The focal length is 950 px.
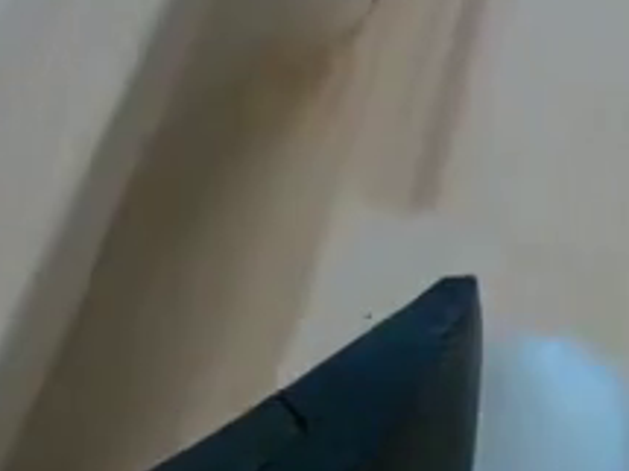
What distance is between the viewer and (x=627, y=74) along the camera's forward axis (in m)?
0.19

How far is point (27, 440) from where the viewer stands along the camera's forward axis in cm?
20.0

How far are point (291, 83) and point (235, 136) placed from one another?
17mm

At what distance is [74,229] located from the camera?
0.16m

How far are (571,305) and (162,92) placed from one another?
0.08m

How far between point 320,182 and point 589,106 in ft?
0.19

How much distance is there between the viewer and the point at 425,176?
0.646 ft

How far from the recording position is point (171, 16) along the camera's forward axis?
0.17 metres

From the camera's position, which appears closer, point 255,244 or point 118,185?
point 118,185

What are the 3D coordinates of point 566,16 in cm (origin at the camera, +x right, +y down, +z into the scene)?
(5.5, -4.9, 20.3)

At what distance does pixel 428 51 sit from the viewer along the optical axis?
20.9 centimetres

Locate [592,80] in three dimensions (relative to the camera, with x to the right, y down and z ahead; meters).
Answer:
(0.058, -0.033, 0.194)

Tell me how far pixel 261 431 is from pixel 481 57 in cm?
14.8

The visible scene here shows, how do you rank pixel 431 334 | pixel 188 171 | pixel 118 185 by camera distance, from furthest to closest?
pixel 188 171 > pixel 118 185 > pixel 431 334

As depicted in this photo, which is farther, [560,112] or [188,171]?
[188,171]

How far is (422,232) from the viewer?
192mm

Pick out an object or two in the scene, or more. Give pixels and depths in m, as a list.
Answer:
- white-capped bottle (557,451): 0.167 m

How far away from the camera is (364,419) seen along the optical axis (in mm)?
73
